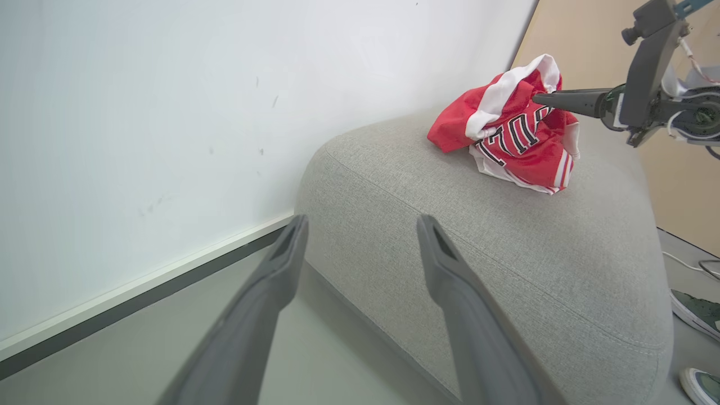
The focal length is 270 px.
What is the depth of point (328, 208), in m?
0.426
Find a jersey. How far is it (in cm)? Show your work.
Location: (518, 134)
Opposite edges: (485, 86), (532, 189)
Span in pixels = √((532 - 485)² + (189 - 86)²) = 113 px
Real span ≈ 15.7 cm
Depth = focal length · real span / span in pixels = 270 · 15.7 / 113 = 37.5 cm
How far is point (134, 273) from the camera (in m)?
0.448
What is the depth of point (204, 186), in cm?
46.6
